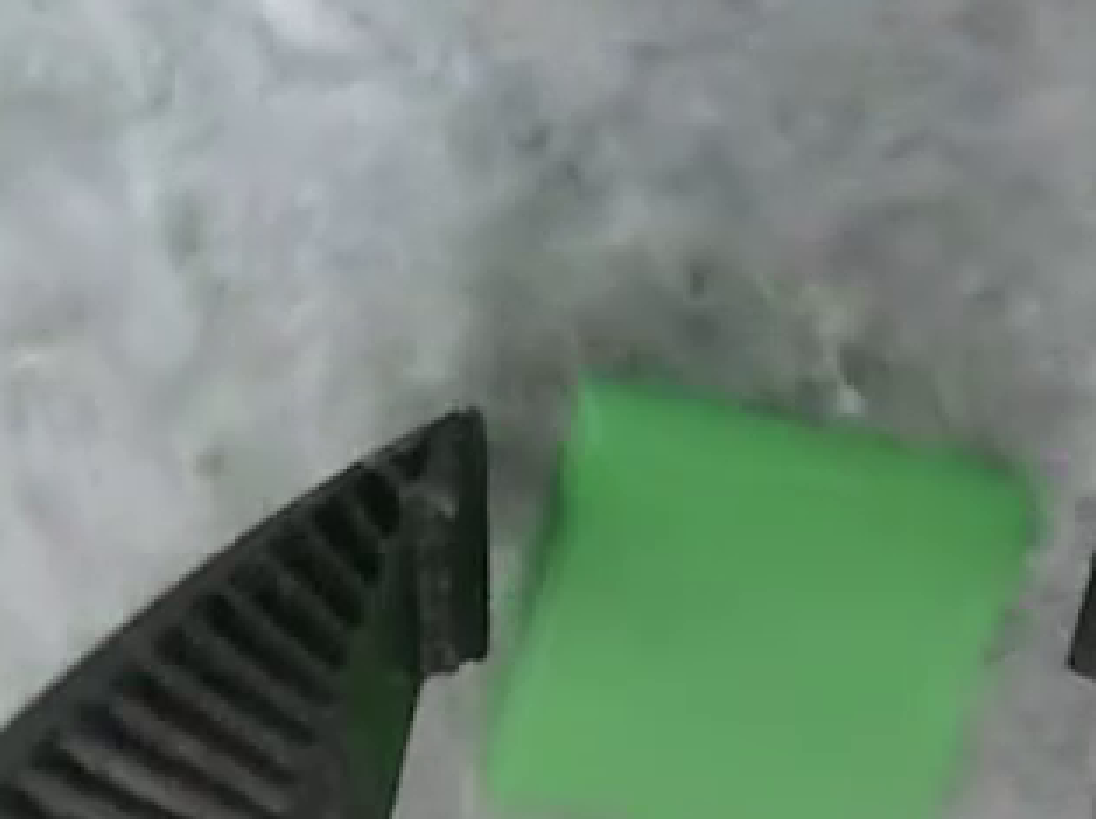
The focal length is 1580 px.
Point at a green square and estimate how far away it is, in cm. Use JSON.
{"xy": [768, 600], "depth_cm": 11.8}
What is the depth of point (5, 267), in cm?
11.8
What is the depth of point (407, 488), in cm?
11.1
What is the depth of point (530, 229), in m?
0.118
